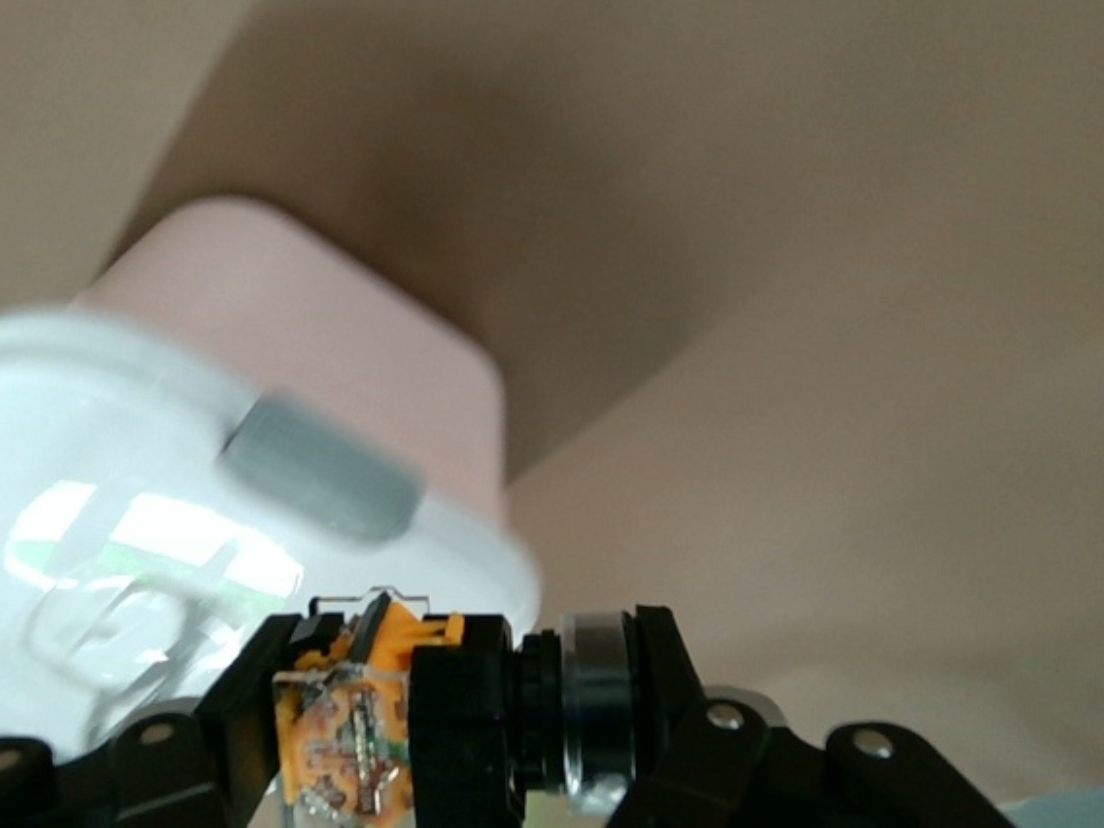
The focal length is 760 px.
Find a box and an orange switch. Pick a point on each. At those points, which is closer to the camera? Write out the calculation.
Box: pixel (222, 519), depth ≈ 26.8 cm
Orange switch: pixel (348, 739), depth ≈ 12.8 cm
Comparison: 12.8 < 26.8
Closer: orange switch
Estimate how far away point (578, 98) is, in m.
0.314
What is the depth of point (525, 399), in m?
0.426
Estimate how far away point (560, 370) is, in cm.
41.0
